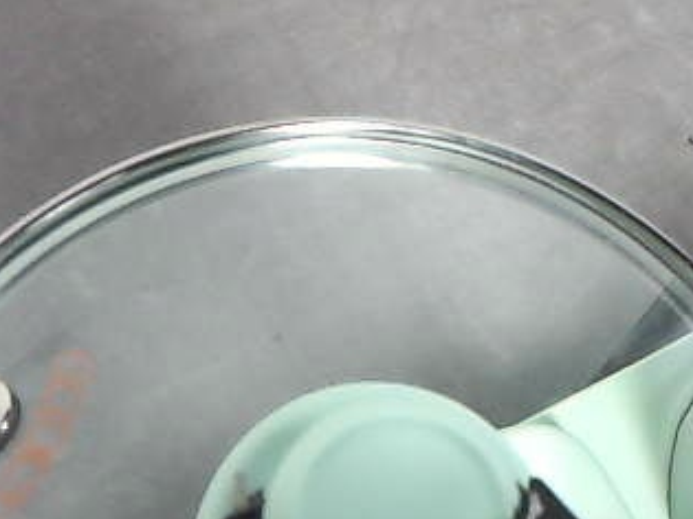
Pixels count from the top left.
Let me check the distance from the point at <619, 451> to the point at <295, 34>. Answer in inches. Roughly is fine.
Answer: ~10 in
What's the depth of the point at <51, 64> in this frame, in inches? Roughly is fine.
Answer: ~18 in
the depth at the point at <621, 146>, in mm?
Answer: ~475 mm
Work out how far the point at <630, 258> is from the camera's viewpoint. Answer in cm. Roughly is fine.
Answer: ~17 cm
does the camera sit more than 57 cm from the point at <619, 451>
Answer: no
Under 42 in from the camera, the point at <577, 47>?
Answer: yes
